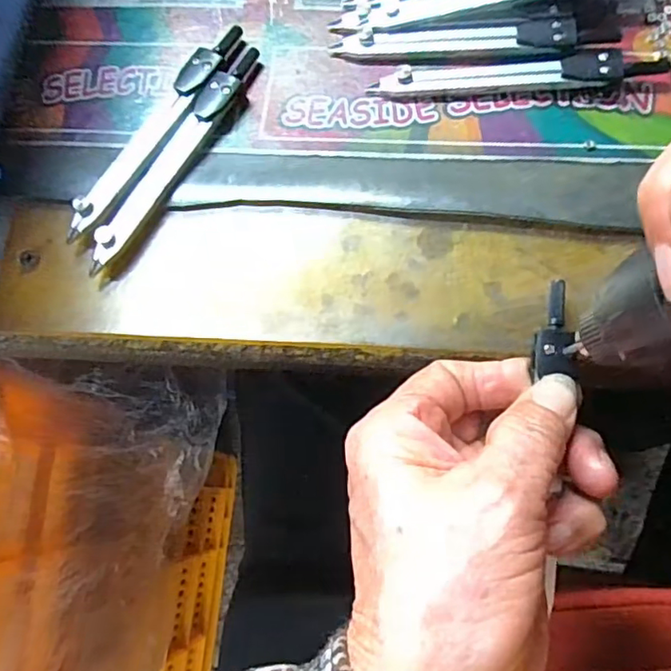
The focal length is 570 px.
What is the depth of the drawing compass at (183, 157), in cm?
23.1
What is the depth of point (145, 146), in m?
0.23
